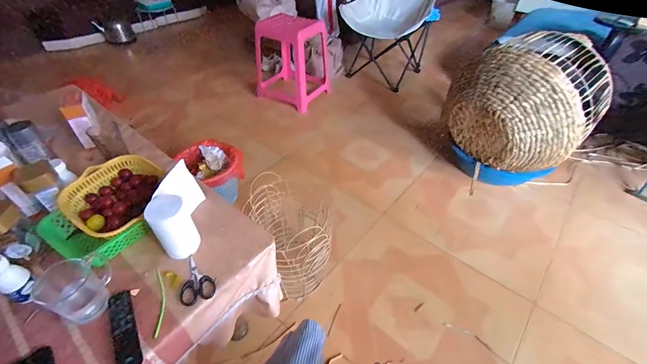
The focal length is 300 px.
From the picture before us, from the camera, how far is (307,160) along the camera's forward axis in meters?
1.524

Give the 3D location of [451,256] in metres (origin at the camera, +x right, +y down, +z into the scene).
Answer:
(0.484, 0.280, 1.157)

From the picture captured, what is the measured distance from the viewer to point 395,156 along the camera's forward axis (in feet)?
5.217

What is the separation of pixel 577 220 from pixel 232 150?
1.395m

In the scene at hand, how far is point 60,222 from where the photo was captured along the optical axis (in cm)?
65.4

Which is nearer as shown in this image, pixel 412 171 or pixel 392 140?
pixel 412 171

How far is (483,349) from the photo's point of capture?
0.904 m

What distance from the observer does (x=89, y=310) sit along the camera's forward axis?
1.775ft

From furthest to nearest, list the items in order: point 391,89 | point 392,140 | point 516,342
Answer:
point 391,89 → point 392,140 → point 516,342

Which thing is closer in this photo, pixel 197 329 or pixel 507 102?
pixel 197 329

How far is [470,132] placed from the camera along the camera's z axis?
1.300 metres

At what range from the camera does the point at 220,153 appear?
1.243 m

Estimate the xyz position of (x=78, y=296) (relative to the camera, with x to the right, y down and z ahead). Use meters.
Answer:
(-0.418, 0.195, 0.513)

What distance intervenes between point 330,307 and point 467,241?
619 millimetres

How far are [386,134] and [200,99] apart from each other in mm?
1145

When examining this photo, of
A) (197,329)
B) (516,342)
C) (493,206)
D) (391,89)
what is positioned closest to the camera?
(197,329)

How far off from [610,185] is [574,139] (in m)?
0.604

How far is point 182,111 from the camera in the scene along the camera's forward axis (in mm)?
1768

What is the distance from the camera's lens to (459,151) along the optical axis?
4.680 feet

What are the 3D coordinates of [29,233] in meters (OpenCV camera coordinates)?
(-0.617, 0.108, 0.630)

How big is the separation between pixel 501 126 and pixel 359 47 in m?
1.333

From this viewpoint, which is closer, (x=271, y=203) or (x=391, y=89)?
(x=271, y=203)

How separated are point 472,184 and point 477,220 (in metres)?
0.155
